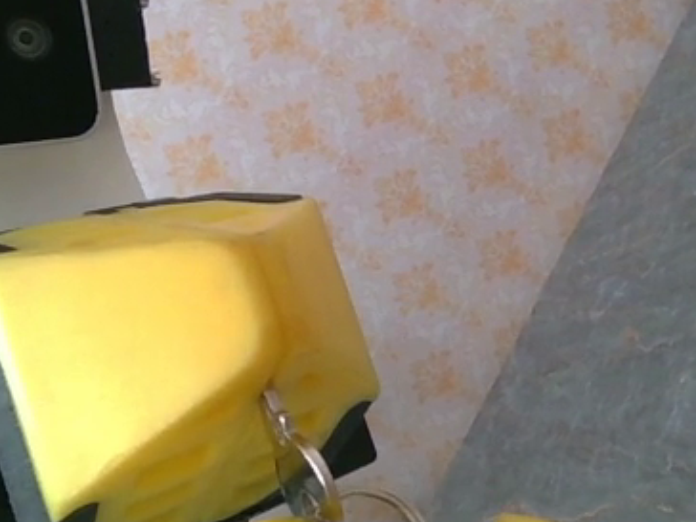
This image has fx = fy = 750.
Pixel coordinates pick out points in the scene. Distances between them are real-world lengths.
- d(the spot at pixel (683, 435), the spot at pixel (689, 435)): 5mm
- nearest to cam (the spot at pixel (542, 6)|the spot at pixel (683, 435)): the spot at pixel (683, 435)
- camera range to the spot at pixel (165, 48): 694mm
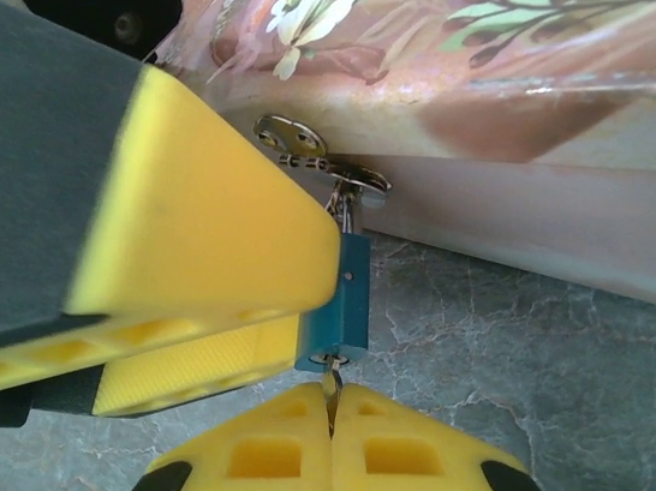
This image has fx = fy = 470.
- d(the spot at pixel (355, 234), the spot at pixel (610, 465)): 80mm
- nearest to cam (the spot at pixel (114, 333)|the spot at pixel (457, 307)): the spot at pixel (114, 333)
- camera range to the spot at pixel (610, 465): 107mm
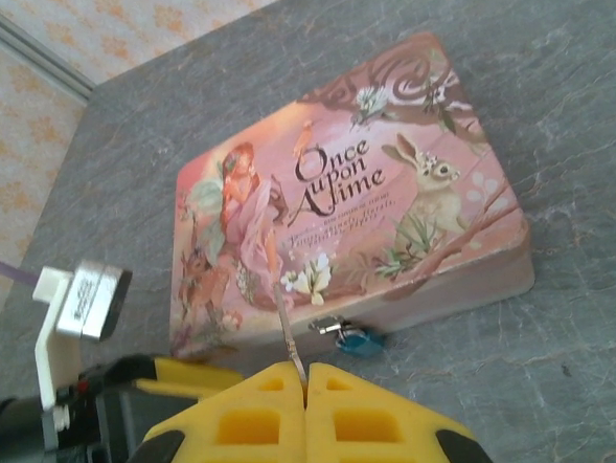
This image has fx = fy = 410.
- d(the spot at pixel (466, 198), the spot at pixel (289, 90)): 313mm
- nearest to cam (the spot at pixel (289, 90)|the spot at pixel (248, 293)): the spot at pixel (248, 293)
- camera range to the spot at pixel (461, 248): 212mm
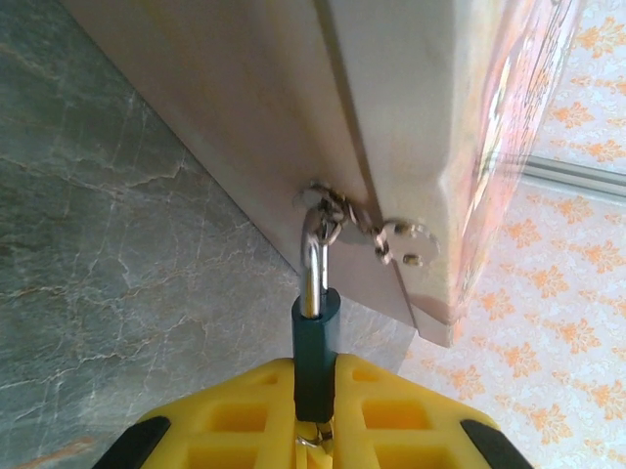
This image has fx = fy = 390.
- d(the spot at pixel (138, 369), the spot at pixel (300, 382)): 78mm
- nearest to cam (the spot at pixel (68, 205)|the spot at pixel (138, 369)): the spot at pixel (68, 205)
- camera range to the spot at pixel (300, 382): 84mm
